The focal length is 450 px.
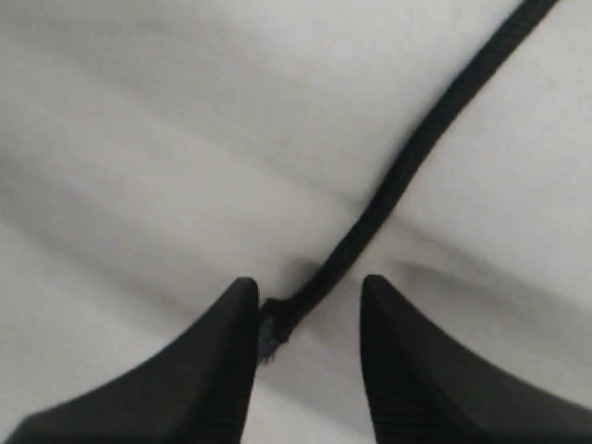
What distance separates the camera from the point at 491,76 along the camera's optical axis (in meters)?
0.13

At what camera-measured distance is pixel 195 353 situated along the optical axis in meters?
0.08

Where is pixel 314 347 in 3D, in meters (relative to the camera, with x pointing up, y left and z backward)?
(-0.051, -0.007, -0.162)

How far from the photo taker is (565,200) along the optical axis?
13.2 centimetres

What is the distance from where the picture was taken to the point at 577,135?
5.02 inches

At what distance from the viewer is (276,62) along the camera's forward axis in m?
0.14

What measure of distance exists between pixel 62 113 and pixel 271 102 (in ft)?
0.25

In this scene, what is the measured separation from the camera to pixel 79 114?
16.1 centimetres

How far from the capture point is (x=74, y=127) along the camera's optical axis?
162 mm

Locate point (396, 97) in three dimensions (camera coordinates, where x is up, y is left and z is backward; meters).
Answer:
(0.031, -0.030, -0.136)

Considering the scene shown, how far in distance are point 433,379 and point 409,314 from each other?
0.03 metres

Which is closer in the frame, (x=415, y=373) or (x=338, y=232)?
(x=415, y=373)

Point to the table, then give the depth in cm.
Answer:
(139, 139), 15.8 cm

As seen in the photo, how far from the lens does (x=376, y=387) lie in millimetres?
103

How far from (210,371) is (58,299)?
0.14 metres

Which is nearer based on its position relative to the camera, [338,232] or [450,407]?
[450,407]

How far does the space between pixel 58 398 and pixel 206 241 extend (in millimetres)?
103

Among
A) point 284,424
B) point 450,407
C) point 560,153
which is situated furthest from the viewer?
point 284,424
